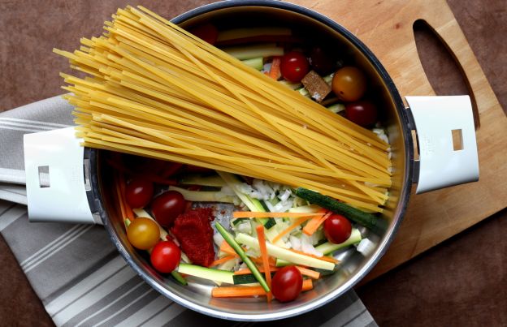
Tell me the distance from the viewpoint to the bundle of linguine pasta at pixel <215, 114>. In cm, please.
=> That's 54.9 cm.
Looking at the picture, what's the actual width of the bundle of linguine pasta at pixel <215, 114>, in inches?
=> About 3.2 in.
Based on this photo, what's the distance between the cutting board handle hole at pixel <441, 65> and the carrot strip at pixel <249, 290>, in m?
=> The distance is about 0.236 m.
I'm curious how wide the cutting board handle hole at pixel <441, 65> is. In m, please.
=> Roughly 0.028 m.
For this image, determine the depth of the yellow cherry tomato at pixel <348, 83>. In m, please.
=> It's 0.567 m away.
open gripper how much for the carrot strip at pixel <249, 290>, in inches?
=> Somewhere near 0.3 in.
